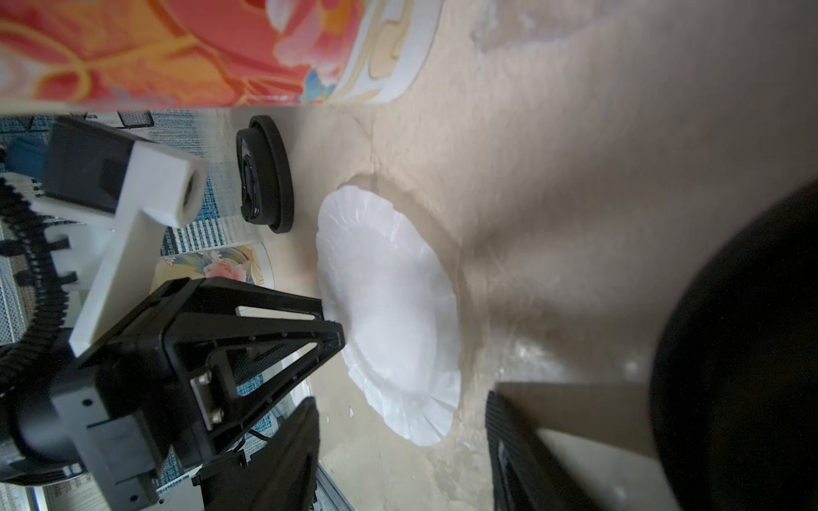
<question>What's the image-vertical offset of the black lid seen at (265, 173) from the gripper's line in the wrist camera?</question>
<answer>4.1 centimeters up.</answer>
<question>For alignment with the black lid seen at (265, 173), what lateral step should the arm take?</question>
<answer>10.7 centimeters to the left.</answer>
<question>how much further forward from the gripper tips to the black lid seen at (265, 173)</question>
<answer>15.6 centimeters.</answer>
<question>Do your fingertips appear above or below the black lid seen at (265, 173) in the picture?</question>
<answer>Below.</answer>
